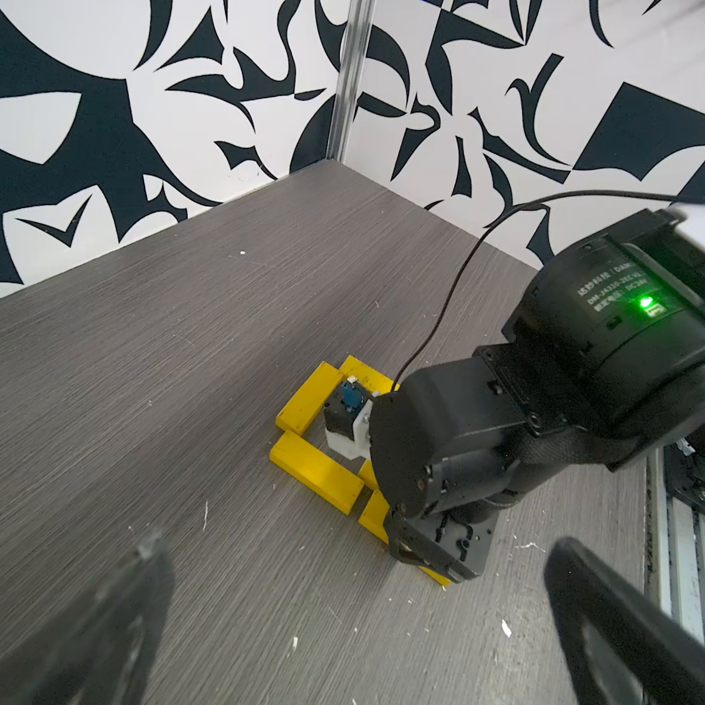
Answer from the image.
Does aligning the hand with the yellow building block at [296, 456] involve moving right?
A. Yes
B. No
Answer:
B. No
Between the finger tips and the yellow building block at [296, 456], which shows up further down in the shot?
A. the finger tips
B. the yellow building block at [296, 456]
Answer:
A. the finger tips
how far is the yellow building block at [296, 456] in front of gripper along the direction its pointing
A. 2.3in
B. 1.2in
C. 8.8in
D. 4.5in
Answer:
C. 8.8in
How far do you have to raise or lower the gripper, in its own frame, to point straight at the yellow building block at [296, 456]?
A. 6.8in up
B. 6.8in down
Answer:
B. 6.8in down
